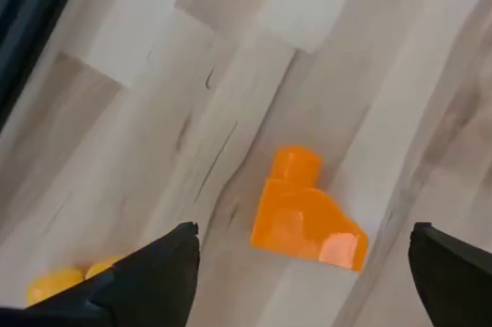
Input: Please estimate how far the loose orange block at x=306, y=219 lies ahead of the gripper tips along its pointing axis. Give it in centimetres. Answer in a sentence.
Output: The remaining forward travel before the fingers are even with the loose orange block at x=306, y=219 is 7 centimetres.
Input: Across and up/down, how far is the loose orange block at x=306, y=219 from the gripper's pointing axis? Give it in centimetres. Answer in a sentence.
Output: To line the gripper up with the loose orange block at x=306, y=219 in its own frame, it should move 1 centimetre to the right and 3 centimetres down.
